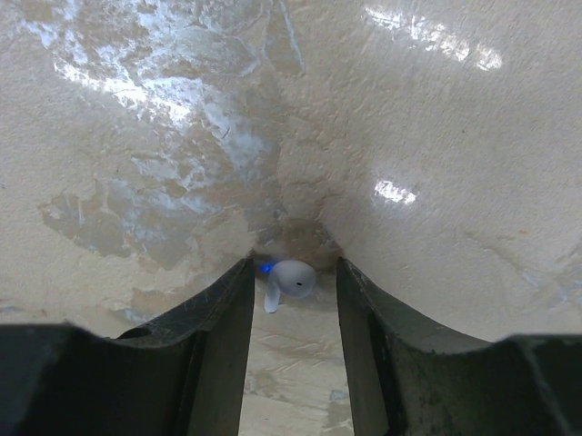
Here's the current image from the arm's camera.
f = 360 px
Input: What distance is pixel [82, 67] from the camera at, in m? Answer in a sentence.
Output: In this image, the depth of pixel [82, 67] is roughly 0.116 m.
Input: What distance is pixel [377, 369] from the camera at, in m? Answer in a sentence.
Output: In this image, the depth of pixel [377, 369] is roughly 0.071 m.
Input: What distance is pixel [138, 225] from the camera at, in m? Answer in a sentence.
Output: In this image, the depth of pixel [138, 225] is roughly 0.145 m.
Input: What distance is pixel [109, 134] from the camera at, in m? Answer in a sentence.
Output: In this image, the depth of pixel [109, 134] is roughly 0.126 m.
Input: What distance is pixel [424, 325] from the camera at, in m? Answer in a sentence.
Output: In this image, the depth of pixel [424, 325] is roughly 0.078 m.
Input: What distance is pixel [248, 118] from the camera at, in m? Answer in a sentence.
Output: In this image, the depth of pixel [248, 118] is roughly 0.122 m.
